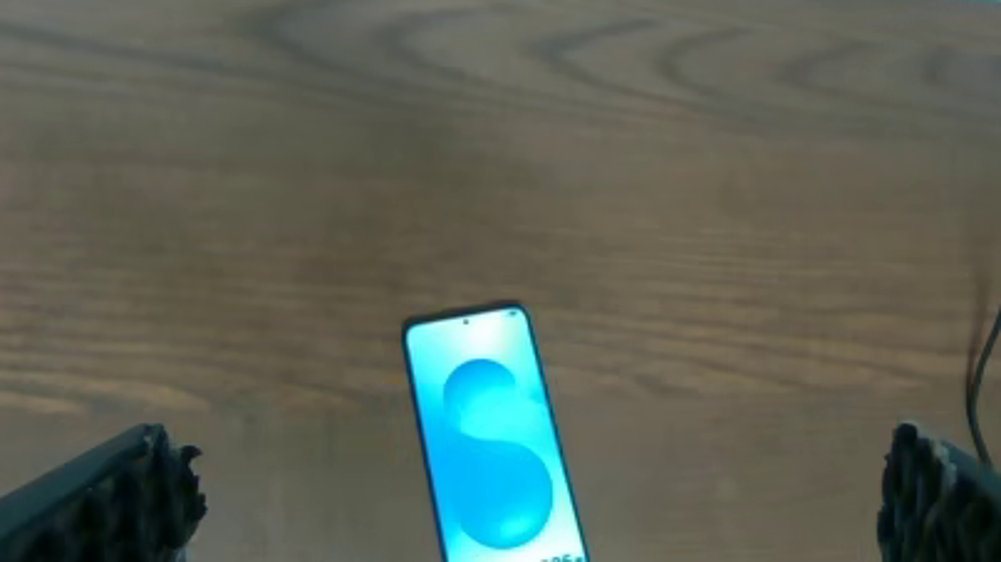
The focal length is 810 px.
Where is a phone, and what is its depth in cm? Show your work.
Pixel: (509, 531)
Edges: (427, 471), (559, 444)
Span in the image = √((559 − 427)² + (471 − 444)²) = 135 px
Physical span ≈ 7.3 cm
Depth = focal length × physical span / span in the image = 810 × 7.3 / 135 = 43.8 cm
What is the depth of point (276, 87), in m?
0.52
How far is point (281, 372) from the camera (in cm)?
44.2
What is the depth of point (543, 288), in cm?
50.0
